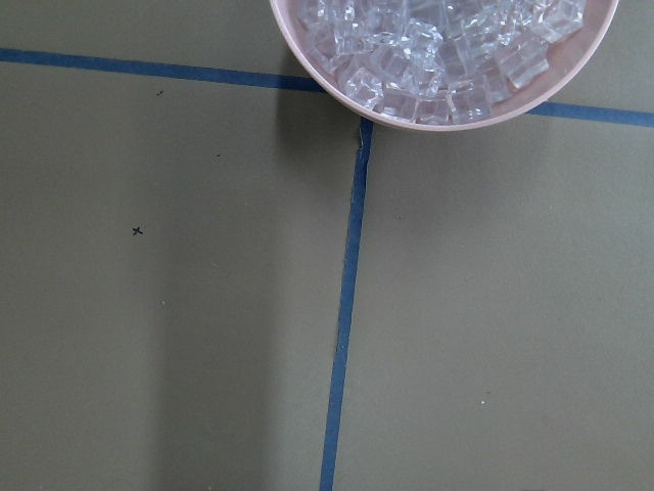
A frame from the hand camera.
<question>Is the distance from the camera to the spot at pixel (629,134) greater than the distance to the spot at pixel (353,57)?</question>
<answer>Yes.</answer>
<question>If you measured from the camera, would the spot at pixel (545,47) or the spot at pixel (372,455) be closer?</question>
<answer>The spot at pixel (545,47).</answer>
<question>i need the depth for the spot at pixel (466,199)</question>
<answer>Approx. 362 mm.</answer>
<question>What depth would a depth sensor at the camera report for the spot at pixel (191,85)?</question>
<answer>Approx. 363 mm.</answer>
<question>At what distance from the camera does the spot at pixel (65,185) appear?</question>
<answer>Approx. 367 mm.</answer>
